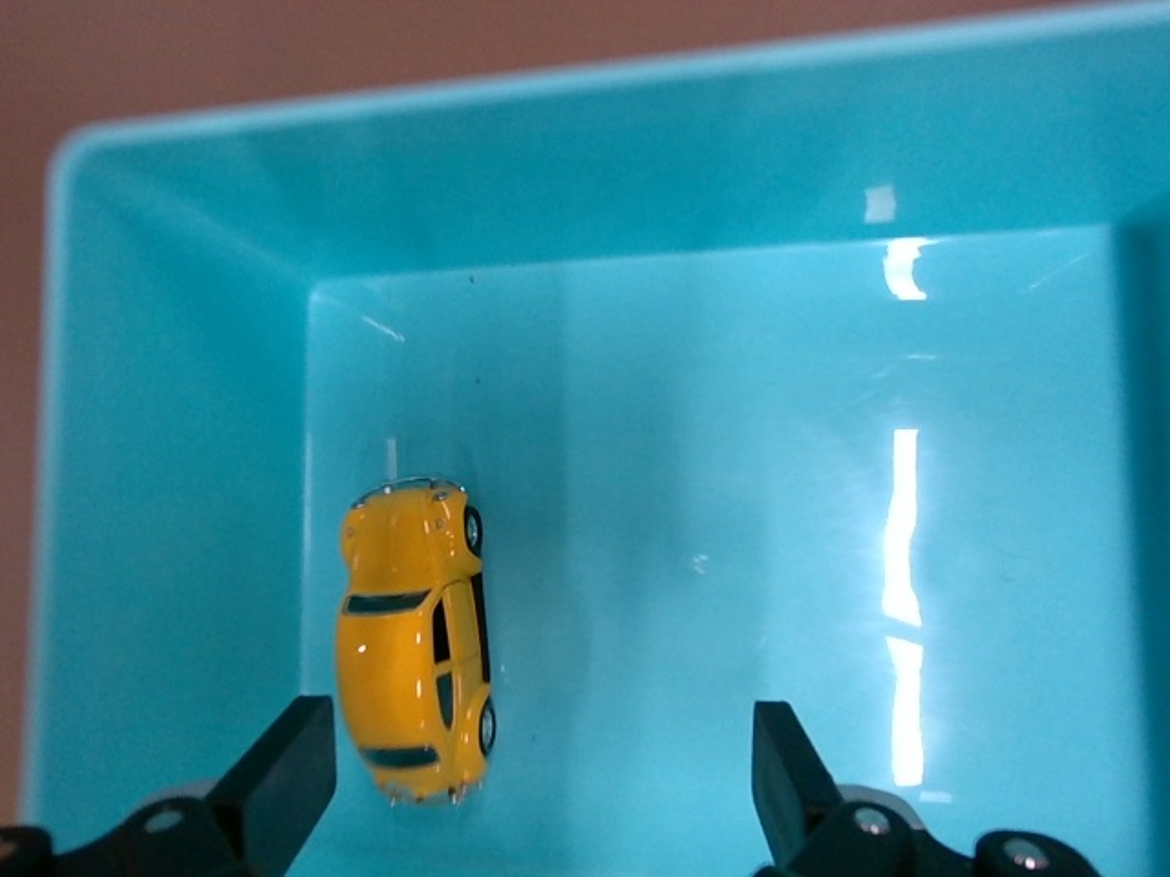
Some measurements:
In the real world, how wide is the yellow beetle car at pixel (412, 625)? 1.9 in
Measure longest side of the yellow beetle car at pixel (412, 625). 3.9 in
